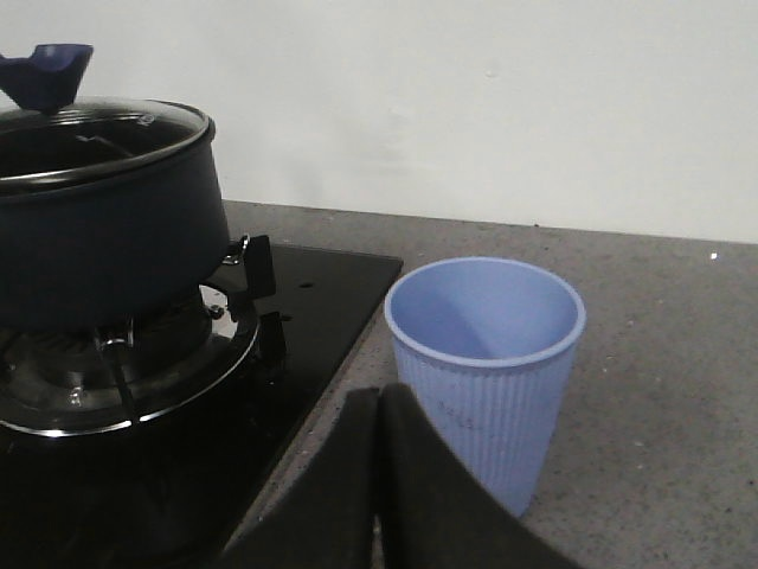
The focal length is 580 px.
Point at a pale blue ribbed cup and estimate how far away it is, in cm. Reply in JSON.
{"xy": [487, 366], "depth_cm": 20.9}
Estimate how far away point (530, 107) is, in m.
0.498
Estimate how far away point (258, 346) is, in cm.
39.8
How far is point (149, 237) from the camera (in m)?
0.313
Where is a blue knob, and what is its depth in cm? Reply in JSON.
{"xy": [46, 70], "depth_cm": 31.7}
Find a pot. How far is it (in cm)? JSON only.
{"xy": [107, 238], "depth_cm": 29.8}
